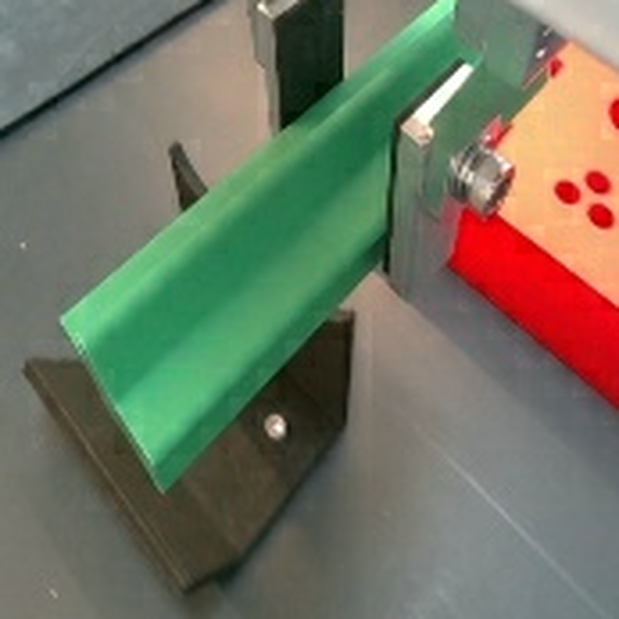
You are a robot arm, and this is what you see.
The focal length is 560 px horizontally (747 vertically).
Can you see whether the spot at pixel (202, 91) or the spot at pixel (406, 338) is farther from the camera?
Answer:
spot at pixel (202, 91)
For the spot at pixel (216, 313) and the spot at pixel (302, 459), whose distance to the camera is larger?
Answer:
spot at pixel (302, 459)
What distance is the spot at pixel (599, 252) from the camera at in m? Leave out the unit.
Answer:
0.284
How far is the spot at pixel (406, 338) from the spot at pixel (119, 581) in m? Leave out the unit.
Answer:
0.177
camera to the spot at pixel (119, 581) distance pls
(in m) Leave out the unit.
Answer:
0.262
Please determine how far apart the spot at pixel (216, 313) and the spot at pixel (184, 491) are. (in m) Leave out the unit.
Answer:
0.158
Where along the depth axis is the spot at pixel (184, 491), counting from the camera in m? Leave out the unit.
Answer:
0.272
